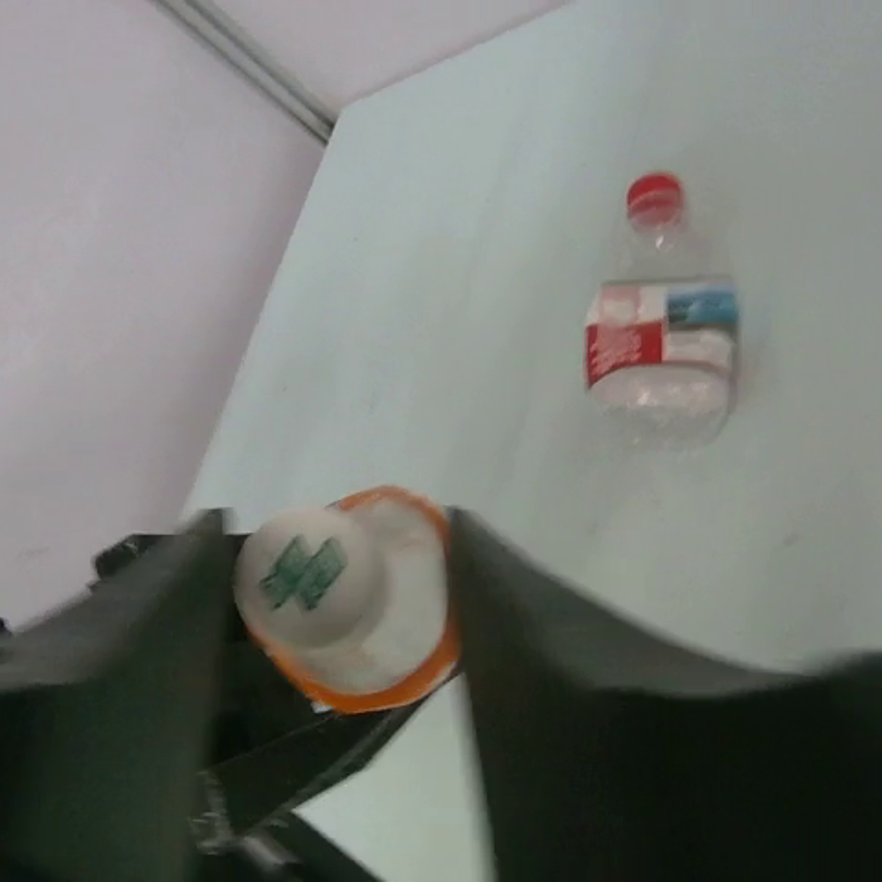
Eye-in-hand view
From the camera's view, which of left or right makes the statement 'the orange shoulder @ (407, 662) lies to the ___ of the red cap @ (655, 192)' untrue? right
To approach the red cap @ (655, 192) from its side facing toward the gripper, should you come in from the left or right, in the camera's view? left
